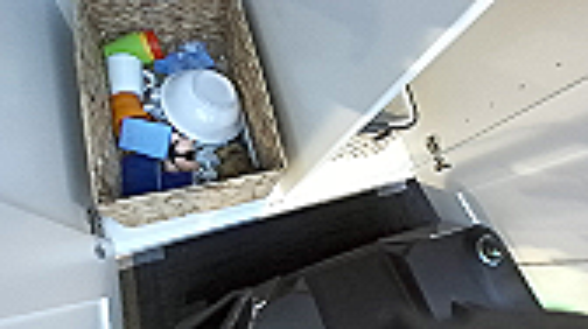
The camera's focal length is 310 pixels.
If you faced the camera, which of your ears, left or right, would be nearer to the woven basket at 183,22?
Right

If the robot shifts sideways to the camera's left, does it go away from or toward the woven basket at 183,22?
Toward

